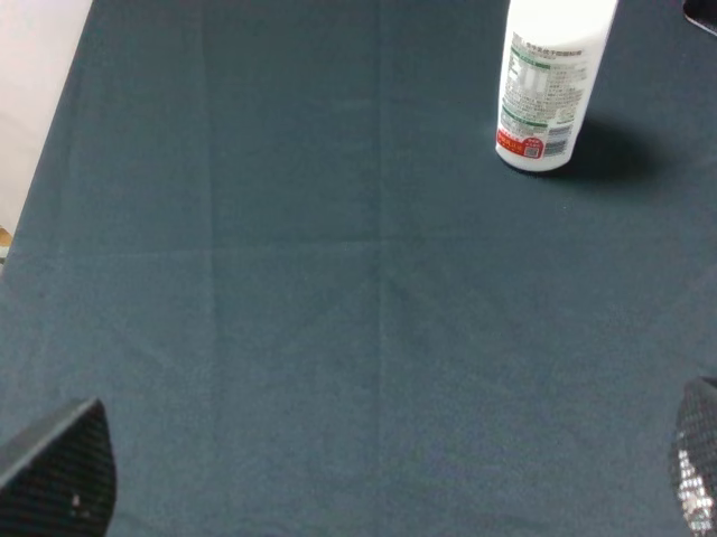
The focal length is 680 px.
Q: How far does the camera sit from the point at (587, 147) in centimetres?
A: 42.3 cm
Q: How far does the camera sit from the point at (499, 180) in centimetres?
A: 41.3 cm
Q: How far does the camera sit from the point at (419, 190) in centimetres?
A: 41.2 cm
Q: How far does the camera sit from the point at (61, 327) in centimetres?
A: 37.7 cm
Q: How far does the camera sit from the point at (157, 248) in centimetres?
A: 40.0 cm
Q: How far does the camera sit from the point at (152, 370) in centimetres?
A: 36.2 cm
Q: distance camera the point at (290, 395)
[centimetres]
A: 35.2 cm
